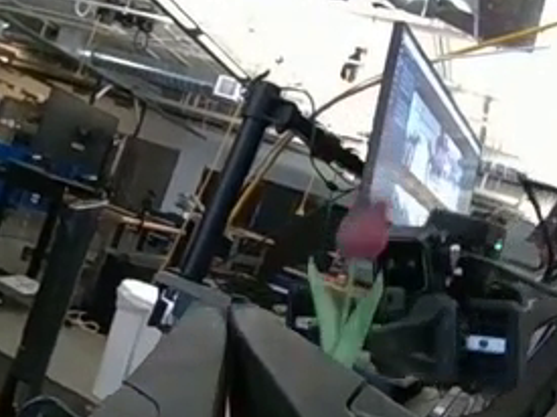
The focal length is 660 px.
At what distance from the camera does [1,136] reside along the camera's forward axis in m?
5.207

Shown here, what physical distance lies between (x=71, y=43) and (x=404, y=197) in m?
4.867

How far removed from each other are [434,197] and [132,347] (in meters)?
2.213

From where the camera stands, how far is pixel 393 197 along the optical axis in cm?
117.3

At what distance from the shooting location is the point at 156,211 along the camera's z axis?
16.771 feet

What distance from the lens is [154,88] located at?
17.946ft

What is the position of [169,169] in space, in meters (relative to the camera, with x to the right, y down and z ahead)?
(-0.888, -0.317, 5.219)

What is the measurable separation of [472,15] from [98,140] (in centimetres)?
256.4

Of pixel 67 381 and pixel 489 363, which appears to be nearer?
pixel 489 363

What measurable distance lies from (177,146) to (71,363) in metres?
2.163

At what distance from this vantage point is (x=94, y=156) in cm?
454.2

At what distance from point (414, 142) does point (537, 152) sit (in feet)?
15.607

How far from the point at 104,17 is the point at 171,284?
15.762 feet

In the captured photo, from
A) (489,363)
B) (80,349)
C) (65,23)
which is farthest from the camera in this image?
(65,23)

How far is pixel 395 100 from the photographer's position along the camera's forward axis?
3.629ft

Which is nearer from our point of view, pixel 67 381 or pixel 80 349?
pixel 67 381

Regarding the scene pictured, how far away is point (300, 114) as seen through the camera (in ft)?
4.123

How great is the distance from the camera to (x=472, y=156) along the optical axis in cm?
169.1

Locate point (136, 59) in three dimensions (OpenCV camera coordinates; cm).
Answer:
(-120.3, -125.8, 544.0)

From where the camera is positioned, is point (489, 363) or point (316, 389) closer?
point (316, 389)

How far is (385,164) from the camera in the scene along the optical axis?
1.106 m

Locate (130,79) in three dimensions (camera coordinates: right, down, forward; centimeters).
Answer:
(-126.6, -109.7, 548.5)

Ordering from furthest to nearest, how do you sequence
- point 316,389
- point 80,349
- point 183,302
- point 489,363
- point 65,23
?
point 65,23, point 80,349, point 183,302, point 489,363, point 316,389
